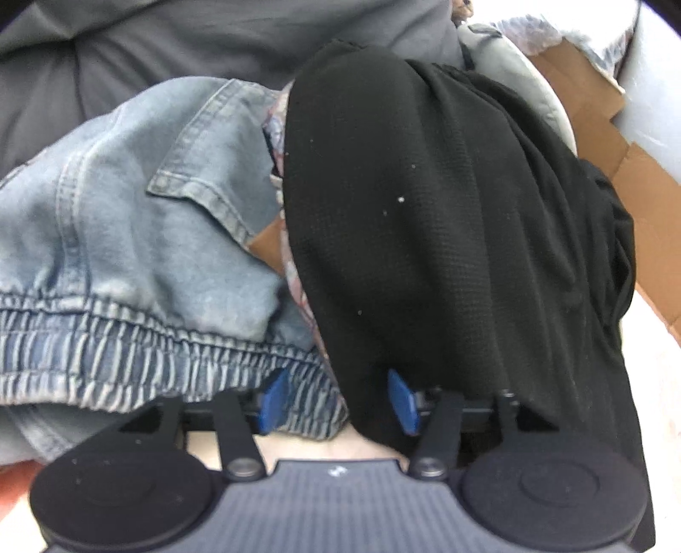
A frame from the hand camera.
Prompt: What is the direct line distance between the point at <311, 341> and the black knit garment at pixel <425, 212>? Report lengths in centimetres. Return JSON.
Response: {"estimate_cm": 7.9}

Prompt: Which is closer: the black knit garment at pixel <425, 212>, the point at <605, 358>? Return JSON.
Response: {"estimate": "black knit garment at pixel <425, 212>"}

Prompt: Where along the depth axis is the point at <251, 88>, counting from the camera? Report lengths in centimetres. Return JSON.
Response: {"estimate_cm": 17.7}

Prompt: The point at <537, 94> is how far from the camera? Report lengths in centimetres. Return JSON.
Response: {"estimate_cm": 26.7}

